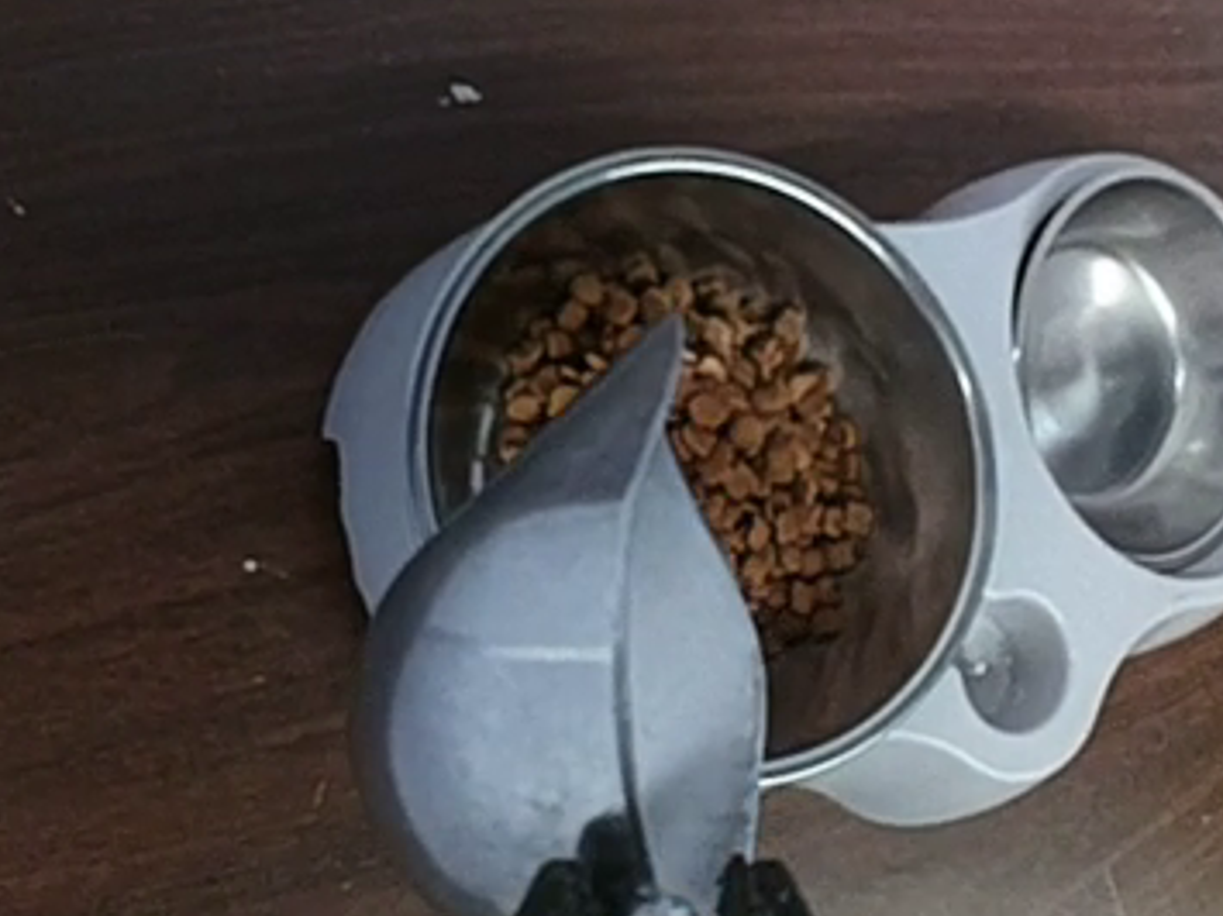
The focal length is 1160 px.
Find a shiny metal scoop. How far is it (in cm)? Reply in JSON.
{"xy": [563, 683], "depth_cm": 9.7}
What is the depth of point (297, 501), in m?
0.273
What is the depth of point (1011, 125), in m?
0.388
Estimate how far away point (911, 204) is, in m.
0.362
